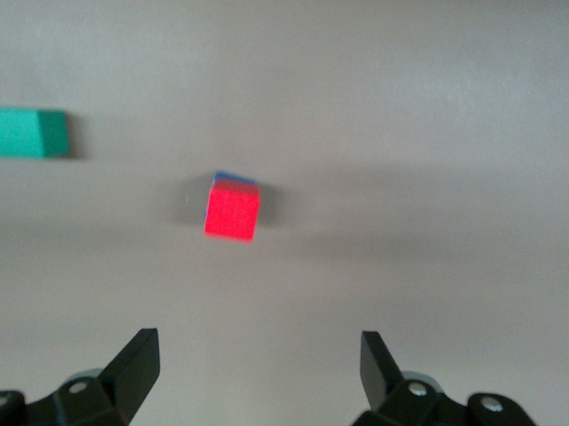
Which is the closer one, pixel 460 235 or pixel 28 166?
pixel 28 166

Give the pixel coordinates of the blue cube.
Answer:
(236,177)

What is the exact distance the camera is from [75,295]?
0.45m

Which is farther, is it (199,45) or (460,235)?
(460,235)

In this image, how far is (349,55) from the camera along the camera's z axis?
397 mm

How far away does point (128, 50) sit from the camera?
376mm

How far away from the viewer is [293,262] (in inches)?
18.36

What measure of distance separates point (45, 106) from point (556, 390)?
2.822ft

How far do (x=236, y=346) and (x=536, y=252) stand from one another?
0.46m

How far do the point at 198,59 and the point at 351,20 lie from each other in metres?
0.18

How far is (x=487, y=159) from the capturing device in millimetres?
449

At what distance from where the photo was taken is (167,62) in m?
0.38

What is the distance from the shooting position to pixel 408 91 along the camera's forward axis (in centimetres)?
41.5

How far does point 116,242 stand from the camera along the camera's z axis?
437 mm

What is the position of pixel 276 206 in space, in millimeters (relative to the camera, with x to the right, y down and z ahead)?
(-14, -10, 442)

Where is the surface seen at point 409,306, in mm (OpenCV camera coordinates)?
(180, 136, 503)

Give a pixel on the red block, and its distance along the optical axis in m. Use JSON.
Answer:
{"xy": [234, 210], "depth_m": 0.351}

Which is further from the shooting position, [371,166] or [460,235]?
[460,235]

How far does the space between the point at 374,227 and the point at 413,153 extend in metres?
0.11
